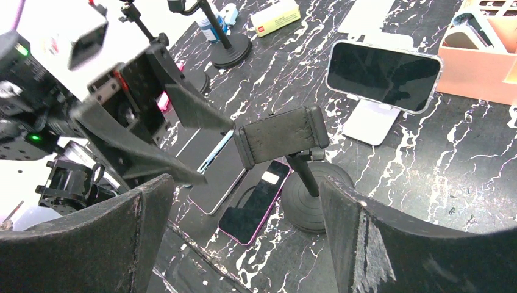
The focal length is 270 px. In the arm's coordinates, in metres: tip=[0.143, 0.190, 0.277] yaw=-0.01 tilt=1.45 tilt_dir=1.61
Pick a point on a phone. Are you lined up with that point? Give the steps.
Phone: pixel (246, 213)
Going straight down, the gripper lands at: (327, 259)
Error right in the image ≈ -0.118 m
Error up in the image ≈ 0.079 m
Image right, in the arm's axes = (cos(yaw), sin(yaw)) = (cos(-0.01), sin(-0.01)) = (1.000, -0.010)
Image up, in the arm's axes = (-sin(yaw), cos(yaw)) = (0.010, 1.000)
Move = error right · image right + error up · image up = -0.118 · (1.000, -0.010) + 0.079 · (0.010, 1.000) = (-0.117, 0.080) m
New position = tip + move = (0.143, 0.190) + (-0.117, 0.080) = (0.026, 0.270) m
Distance to move = √((-0.117)² + 0.080²) = 0.142 m
Lined up (within 0.02 m)? 0.142 ≥ 0.02, so no
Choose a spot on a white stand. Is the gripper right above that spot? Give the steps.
White stand: pixel (372, 118)
Going straight down, the gripper lands at: (327, 259)
Error right in the image ≈ 0.105 m
Error up in the image ≈ 0.206 m
Image right, in the arm's axes = (cos(yaw), sin(yaw)) = (cos(-0.01), sin(-0.01)) = (1.000, -0.010)
Image up, in the arm's axes = (-sin(yaw), cos(yaw)) = (0.010, 1.000)
Move = error right · image right + error up · image up = 0.105 · (1.000, -0.010) + 0.206 · (0.010, 1.000) = (0.107, 0.205) m
New position = tip + move = (0.143, 0.190) + (0.107, 0.205) = (0.250, 0.395) m
Distance to move = √(0.107² + 0.205²) = 0.231 m
Lined up (within 0.02 m)? 0.231 ≥ 0.02, so no
